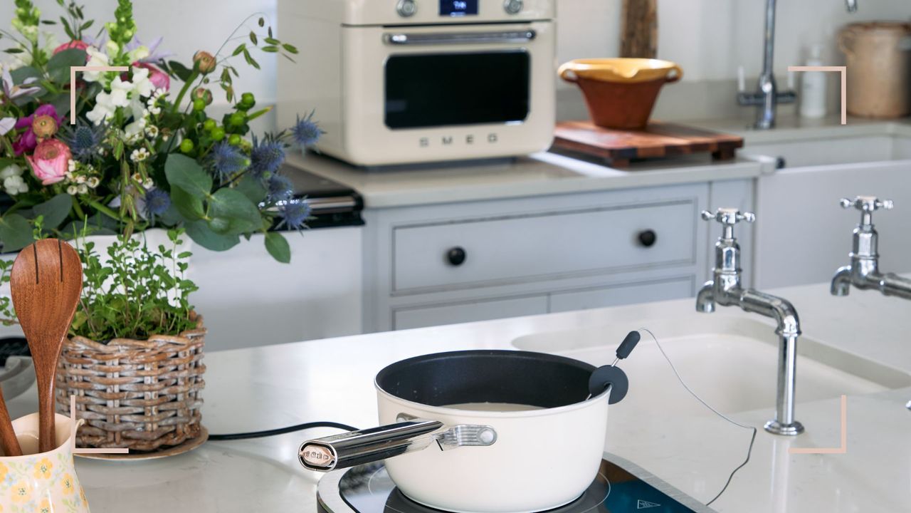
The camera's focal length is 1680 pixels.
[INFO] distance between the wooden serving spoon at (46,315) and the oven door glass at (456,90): 6.2 ft
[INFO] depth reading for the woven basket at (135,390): 5.4 ft
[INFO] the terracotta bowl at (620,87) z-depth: 11.5 ft
